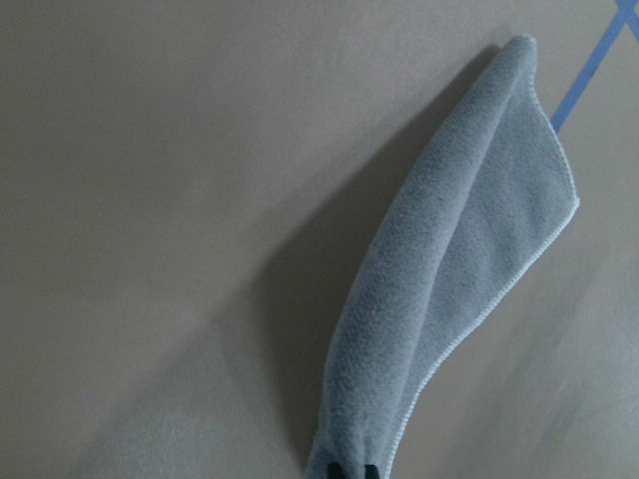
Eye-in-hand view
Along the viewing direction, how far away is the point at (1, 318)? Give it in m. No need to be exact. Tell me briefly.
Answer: Roughly 0.18m from the viewpoint.
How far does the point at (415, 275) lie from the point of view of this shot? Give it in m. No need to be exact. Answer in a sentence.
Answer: I'd say 0.22m.
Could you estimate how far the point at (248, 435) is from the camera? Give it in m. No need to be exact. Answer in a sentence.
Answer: The point at (248, 435) sits about 0.24m away.
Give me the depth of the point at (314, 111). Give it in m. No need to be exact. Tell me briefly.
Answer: Roughly 0.22m.
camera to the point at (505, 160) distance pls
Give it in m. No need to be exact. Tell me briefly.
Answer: About 0.26m.
